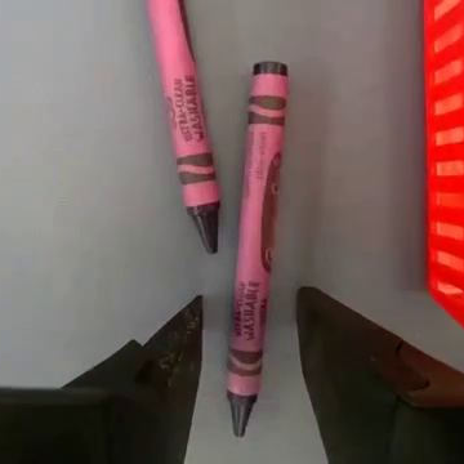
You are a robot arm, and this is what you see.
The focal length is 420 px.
**What does the pink paper-wrapped crayon measure lengthwise (centimeters)? Roughly is fine. Reply in plain English.**
The length of the pink paper-wrapped crayon is about 9 cm.

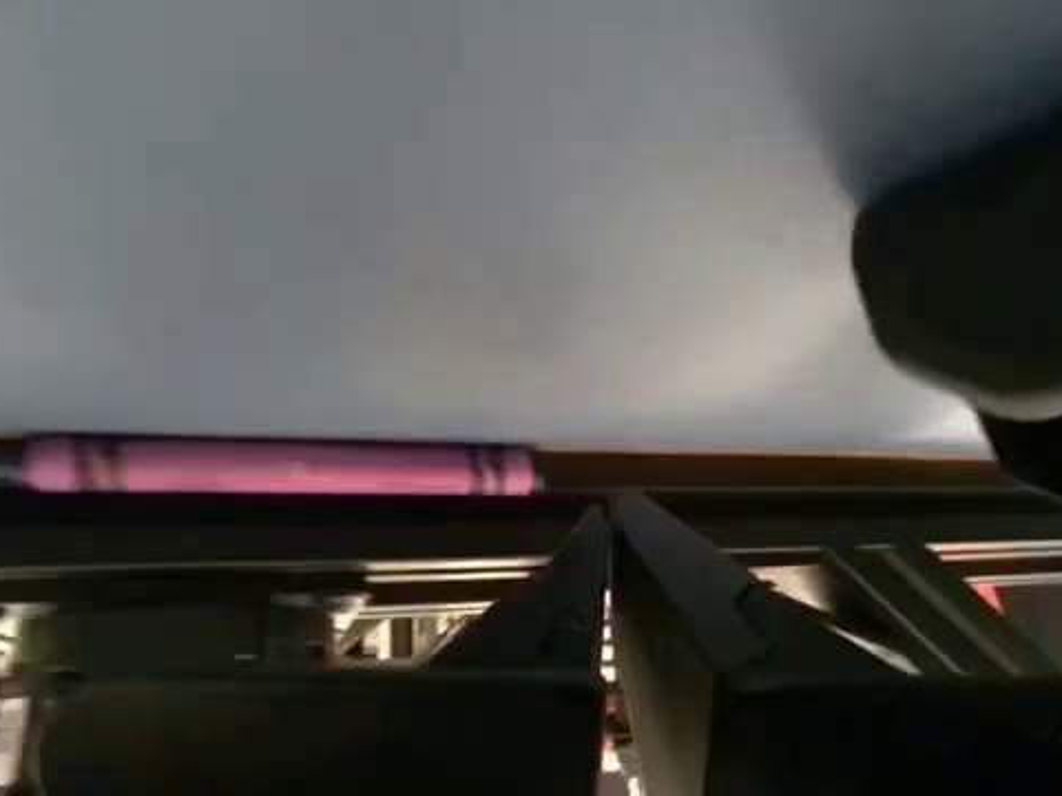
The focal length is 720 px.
**What does the pink-purple crayon measure lengthwise (centimeters)? Roughly is fine. Reply in plain English.**
The length of the pink-purple crayon is about 8 cm.

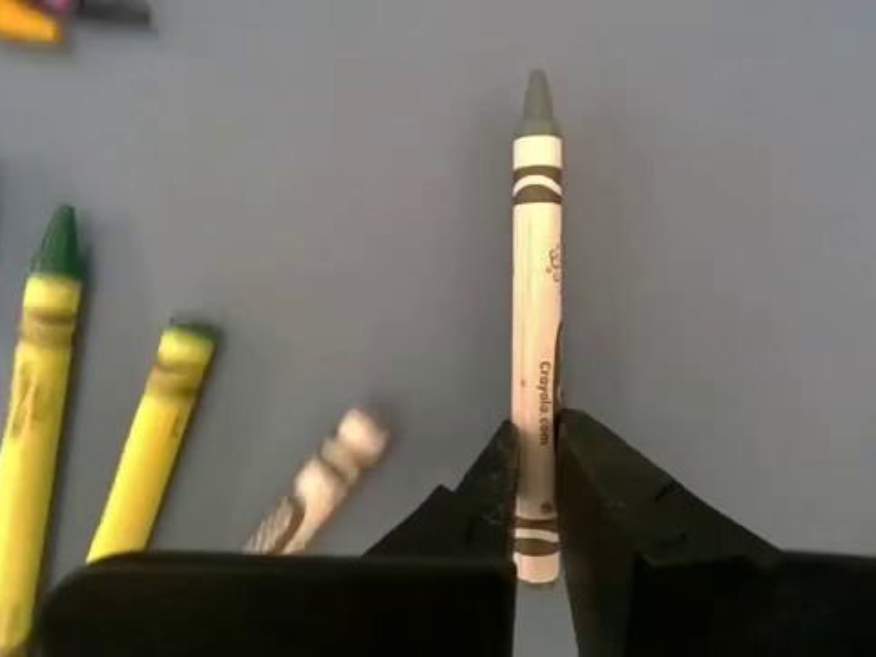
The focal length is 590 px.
**What does the grey-white crayon measure lengthwise (centimeters)? Roughly is fine. Reply in plain English.**
The length of the grey-white crayon is about 9 cm.

